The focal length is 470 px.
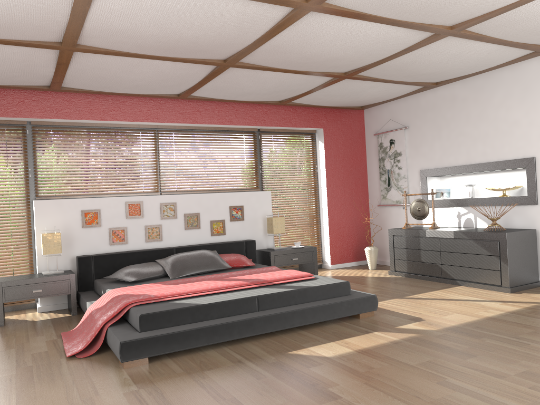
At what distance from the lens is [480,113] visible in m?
5.53

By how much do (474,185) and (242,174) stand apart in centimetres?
301

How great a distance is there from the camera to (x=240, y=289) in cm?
399

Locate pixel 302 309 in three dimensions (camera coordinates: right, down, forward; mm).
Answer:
(262, 848, 3711)

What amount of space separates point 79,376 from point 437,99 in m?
5.21

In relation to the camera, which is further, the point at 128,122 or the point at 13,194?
the point at 128,122

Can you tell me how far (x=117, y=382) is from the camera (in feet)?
9.29

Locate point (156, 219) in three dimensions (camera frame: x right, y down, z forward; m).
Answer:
(-1.37, 0.20, 5.63)

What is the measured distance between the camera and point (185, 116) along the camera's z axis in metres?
5.94

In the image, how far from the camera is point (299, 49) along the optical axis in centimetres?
401

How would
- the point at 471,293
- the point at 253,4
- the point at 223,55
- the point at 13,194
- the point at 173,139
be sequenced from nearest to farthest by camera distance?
the point at 253,4
the point at 223,55
the point at 471,293
the point at 13,194
the point at 173,139

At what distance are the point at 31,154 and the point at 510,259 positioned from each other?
17.3 feet

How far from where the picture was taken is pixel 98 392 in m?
2.69

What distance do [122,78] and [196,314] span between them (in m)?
2.47

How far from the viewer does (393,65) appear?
471 centimetres

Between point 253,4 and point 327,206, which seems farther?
point 327,206

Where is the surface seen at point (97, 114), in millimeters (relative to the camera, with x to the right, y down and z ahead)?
(-2002, -1021, 5437)

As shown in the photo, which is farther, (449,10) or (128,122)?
(128,122)

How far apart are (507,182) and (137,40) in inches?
174

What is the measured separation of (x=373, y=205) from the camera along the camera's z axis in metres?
7.26

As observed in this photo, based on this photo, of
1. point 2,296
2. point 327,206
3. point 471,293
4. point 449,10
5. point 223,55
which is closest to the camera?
point 449,10

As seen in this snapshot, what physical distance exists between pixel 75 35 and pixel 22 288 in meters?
2.53

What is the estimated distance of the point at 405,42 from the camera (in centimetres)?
407
